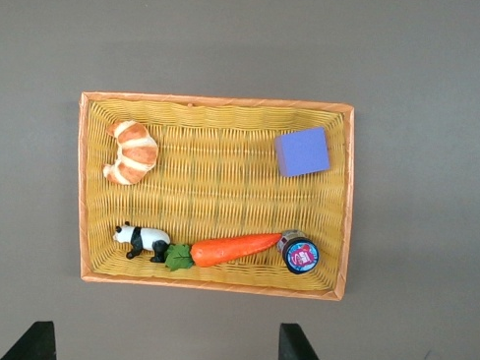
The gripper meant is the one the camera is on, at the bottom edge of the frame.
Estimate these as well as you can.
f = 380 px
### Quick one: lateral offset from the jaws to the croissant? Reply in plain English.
Best guess: 7.3cm left.

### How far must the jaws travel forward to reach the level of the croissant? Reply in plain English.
Looks like 41.9cm.

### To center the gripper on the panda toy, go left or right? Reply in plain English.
It's left for the panda toy.

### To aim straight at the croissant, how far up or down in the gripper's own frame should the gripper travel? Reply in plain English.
I'd say 9.1cm up.

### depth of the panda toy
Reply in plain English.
60.2cm or so.

